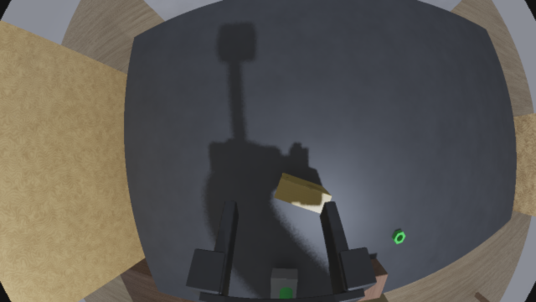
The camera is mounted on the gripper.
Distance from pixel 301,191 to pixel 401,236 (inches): 8.2
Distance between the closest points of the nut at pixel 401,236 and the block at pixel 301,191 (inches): 5.9
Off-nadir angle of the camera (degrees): 7
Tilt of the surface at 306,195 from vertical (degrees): 90
